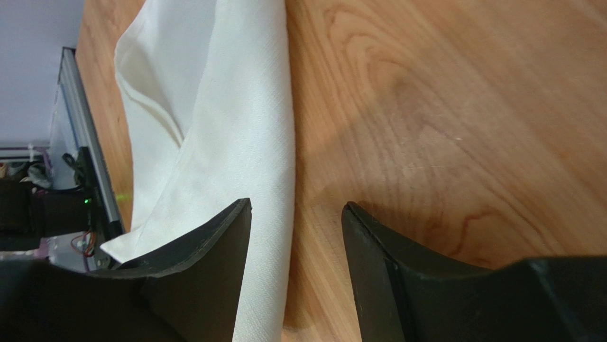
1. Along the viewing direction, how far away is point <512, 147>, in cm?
About 10.4 centimeters.
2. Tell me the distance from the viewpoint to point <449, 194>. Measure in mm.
About 120 millimeters.
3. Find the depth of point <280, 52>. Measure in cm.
About 16.7 centimeters.
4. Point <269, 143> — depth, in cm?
About 17.2 centimeters.
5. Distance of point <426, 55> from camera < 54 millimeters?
No.
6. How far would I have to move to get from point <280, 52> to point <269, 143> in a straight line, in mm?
About 50 millimeters.
